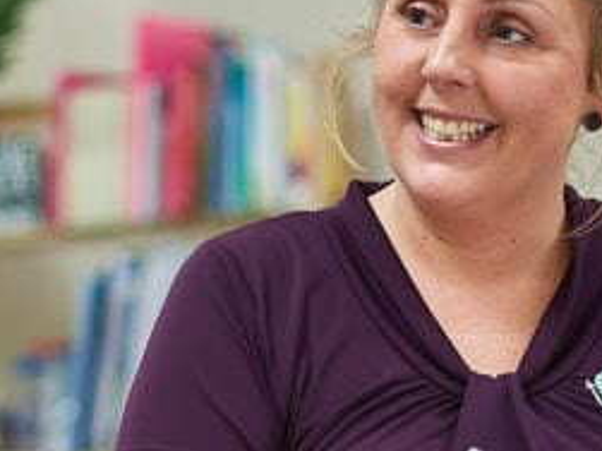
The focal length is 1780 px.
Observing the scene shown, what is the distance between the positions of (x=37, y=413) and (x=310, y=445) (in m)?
2.21

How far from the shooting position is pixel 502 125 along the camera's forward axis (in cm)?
146

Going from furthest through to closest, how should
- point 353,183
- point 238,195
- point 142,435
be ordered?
point 238,195 → point 353,183 → point 142,435

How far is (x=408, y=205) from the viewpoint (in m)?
1.53

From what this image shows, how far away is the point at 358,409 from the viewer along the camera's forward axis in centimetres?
138

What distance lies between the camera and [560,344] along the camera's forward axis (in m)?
1.43

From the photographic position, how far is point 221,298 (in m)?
1.41

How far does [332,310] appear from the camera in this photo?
1430mm

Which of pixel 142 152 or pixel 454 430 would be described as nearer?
pixel 454 430

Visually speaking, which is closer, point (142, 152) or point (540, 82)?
point (540, 82)

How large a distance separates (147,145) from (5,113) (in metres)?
0.41

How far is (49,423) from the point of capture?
3.46m

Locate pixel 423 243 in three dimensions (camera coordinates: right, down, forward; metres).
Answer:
(0.10, 0.01, 1.51)

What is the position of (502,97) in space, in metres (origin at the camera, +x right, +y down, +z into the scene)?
(0.16, -0.10, 1.44)

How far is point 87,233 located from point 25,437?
0.43 m

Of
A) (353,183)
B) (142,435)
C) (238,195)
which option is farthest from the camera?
(238,195)

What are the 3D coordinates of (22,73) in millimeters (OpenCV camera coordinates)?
(-618, -340, 3919)

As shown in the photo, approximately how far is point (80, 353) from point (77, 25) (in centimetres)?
90

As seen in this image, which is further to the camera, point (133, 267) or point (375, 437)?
point (133, 267)

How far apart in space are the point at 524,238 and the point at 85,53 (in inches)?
101

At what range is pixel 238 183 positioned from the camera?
333 centimetres

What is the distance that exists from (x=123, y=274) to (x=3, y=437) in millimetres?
433

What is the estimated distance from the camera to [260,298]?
4.66 feet
